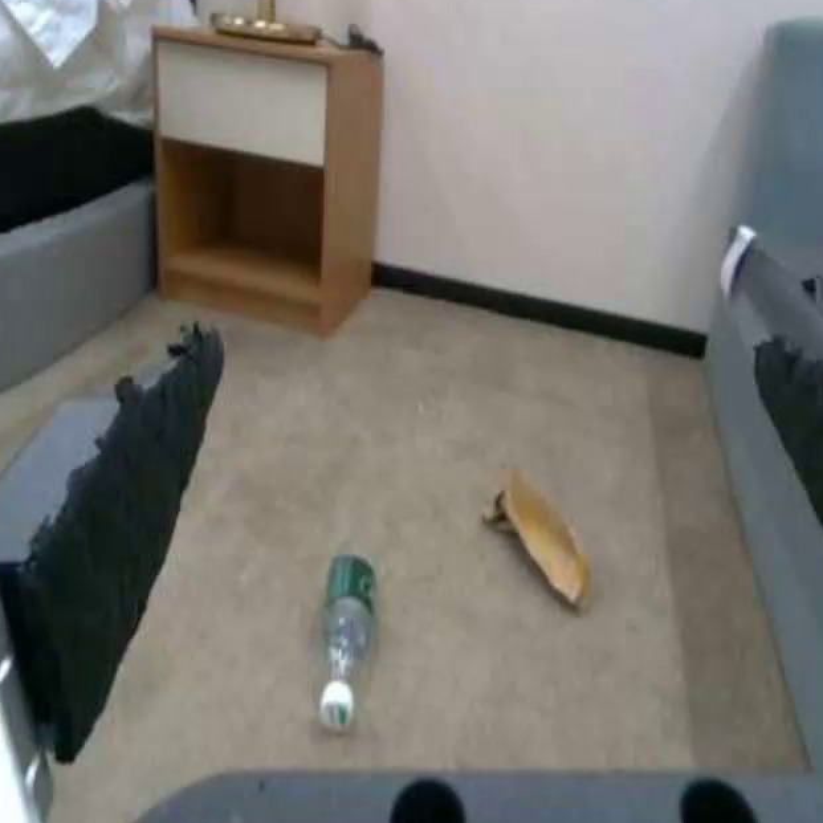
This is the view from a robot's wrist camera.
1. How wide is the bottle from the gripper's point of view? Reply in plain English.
Something like 5.3 centimeters.
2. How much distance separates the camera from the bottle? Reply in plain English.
It's about 67.7 centimeters away.
